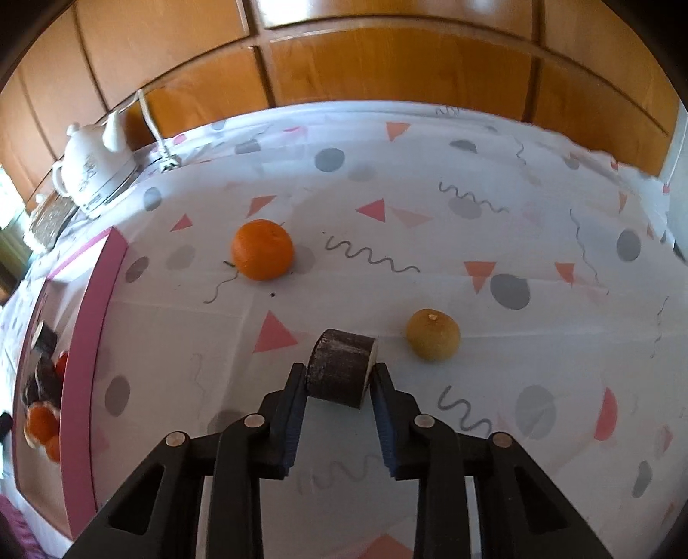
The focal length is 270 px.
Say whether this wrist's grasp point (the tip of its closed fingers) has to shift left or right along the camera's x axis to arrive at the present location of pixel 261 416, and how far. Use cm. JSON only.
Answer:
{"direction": "left", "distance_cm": 2.6}

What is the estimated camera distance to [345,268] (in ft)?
0.554

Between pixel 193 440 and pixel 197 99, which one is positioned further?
pixel 197 99

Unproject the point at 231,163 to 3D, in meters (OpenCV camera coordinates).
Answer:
(-0.113, -0.147, 0.240)

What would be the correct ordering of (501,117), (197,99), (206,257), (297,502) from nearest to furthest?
1. (297,502)
2. (206,257)
3. (501,117)
4. (197,99)

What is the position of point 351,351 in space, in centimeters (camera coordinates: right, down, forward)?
(0.6, 2.1, 10.9)

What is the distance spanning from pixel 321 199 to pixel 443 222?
0.331ft

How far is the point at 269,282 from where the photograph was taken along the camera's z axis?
16.8cm

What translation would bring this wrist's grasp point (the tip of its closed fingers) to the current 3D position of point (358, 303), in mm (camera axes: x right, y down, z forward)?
(11, -35, 24)

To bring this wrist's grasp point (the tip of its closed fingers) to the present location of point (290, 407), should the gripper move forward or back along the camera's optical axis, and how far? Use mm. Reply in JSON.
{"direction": "back", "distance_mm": 44}

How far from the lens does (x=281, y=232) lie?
0.516ft

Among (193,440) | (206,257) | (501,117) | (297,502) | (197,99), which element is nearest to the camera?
(193,440)

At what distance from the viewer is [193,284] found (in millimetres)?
176

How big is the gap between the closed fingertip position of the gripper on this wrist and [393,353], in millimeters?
30

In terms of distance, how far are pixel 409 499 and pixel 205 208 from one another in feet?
0.912

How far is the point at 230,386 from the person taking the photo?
132mm

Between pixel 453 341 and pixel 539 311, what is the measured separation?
0.075 meters

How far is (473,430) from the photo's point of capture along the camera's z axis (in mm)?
106

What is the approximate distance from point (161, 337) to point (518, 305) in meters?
0.235

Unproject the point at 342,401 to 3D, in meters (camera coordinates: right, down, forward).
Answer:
(0.002, 0.043, 0.108)

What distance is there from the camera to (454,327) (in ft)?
0.391

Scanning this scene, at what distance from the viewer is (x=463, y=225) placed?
7.04 inches

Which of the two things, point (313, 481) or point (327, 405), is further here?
point (327, 405)

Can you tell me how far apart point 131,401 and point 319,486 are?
0.433 ft

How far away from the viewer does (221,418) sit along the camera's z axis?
0.398 ft

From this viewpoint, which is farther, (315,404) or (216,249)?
(216,249)

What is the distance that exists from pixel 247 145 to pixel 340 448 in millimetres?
287
